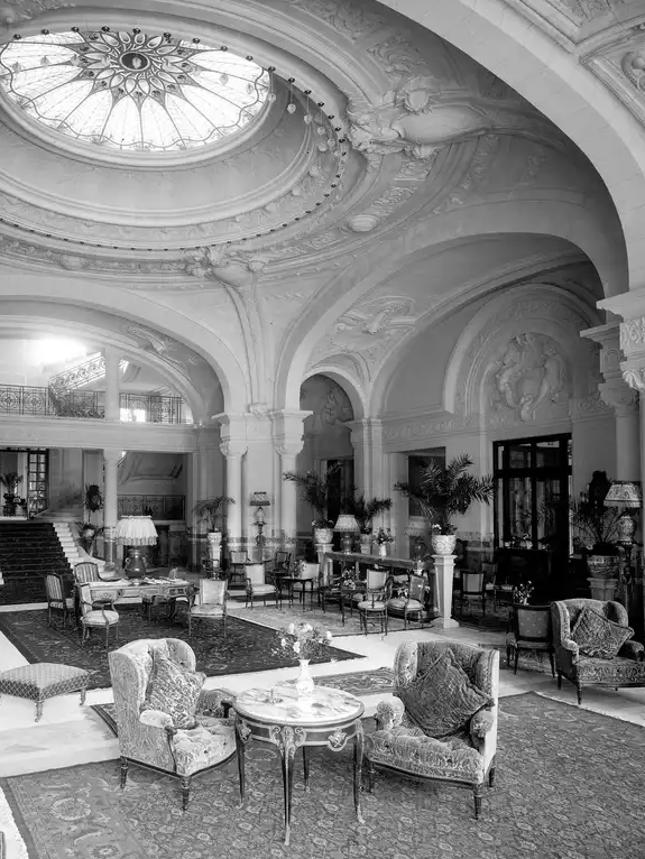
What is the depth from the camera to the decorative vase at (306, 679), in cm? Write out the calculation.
Opposite edges: (305, 658), (304, 705)
Physical size parallel to the image plane ≈ 29.3 cm
Size in the image = sqrt((305 - 304)^2 + (705 - 658)^2) = 47 px
Focal length ≈ 750 px
Distance from the camera = focal length * physical size / size in the image = 750 * 29.3 / 47 = 467.6 cm
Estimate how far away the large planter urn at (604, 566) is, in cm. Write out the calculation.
Opposite edges: (587, 566), (618, 566)
Physical size parallel to the image plane ≈ 35.5 cm
Size in the image = 618 - 587 = 31 px
Distance from the camera = focal length * physical size / size in the image = 750 * 35.5 / 31 = 858.9 cm
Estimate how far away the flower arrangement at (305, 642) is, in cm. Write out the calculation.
Opposite edges: (277, 638), (332, 638)
Physical size parallel to the image plane ≈ 37.3 cm
Size in the image = 332 - 277 = 55 px
Distance from the camera = focal length * physical size / size in the image = 750 * 37.3 / 55 = 508.6 cm
